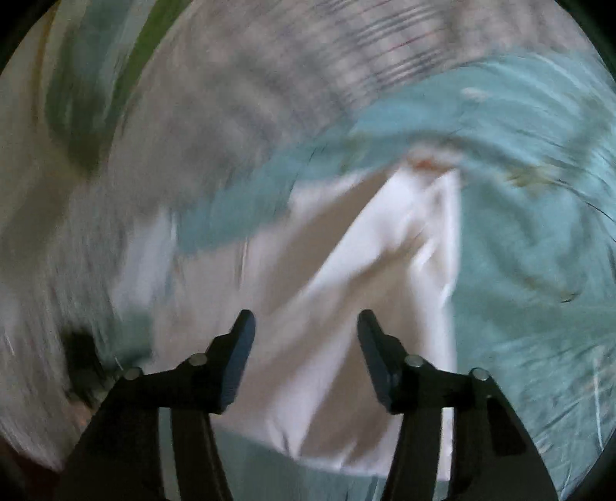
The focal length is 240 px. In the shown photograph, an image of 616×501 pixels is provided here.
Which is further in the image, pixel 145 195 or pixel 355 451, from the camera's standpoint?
pixel 145 195

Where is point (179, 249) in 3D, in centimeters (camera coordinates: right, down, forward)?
(-35.1, -1.7, 59.3)

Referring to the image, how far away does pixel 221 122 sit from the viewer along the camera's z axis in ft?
1.288

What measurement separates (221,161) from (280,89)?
0.708ft

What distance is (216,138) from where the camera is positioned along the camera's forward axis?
1.388 feet

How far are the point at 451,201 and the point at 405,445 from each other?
7.41 inches

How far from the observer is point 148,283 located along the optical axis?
57.2 centimetres

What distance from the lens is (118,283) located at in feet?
2.148

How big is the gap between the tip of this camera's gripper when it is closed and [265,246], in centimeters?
18.6

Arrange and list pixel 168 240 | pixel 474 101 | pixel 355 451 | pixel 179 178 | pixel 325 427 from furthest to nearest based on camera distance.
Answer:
pixel 168 240 > pixel 179 178 > pixel 474 101 > pixel 325 427 > pixel 355 451

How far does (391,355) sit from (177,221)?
0.768 meters

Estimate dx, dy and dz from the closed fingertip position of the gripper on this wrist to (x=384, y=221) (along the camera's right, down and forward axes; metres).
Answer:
(0.072, -0.068, 0.081)

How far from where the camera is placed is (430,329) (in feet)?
0.429

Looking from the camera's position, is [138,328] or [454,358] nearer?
[454,358]

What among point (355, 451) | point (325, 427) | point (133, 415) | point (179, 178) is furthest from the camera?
point (179, 178)

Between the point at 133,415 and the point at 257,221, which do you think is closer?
the point at 133,415

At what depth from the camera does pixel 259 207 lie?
419mm

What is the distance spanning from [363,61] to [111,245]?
0.943 meters

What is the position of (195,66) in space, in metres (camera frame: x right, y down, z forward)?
(-0.209, -0.359, 0.306)

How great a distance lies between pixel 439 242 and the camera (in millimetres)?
158

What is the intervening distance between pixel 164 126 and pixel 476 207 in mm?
583

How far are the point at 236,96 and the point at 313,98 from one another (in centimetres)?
14.3

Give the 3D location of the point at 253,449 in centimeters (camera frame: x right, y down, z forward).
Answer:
(-4.9, 18.2, 16.3)

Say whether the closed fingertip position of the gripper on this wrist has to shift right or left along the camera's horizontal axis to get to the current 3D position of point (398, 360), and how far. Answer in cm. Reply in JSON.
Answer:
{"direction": "right", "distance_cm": 3.2}

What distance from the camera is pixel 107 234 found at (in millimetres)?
646

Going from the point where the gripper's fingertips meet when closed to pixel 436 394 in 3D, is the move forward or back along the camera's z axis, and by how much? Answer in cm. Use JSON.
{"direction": "back", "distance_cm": 7.3}

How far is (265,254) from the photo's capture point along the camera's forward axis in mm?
295
